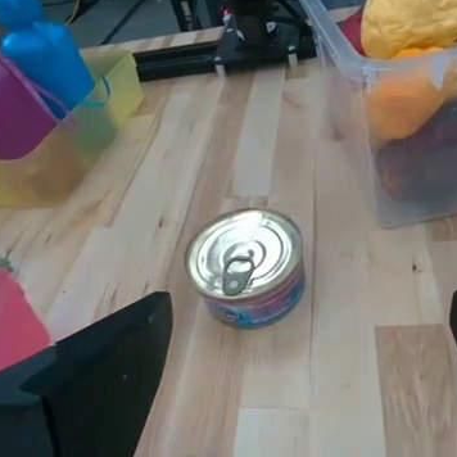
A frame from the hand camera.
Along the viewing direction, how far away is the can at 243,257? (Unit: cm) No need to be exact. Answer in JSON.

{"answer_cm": 30}

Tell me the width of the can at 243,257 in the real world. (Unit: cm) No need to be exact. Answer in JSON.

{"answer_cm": 8}

